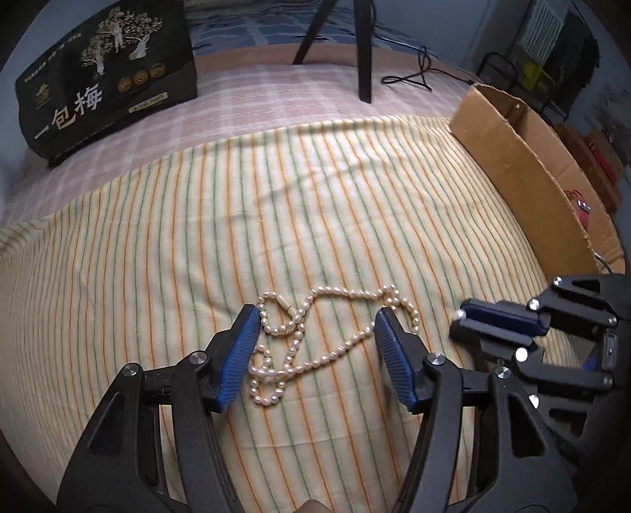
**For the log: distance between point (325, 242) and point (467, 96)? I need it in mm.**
Best guess: 208 millimetres.

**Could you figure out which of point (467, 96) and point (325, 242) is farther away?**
The farther one is point (467, 96).

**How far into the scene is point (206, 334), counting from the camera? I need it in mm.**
108 millimetres.

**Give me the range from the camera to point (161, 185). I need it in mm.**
Maybe 145 millimetres.

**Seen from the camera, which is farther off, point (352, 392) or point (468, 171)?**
That would be point (468, 171).

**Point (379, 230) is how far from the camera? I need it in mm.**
Its depth is about 146 millimetres.

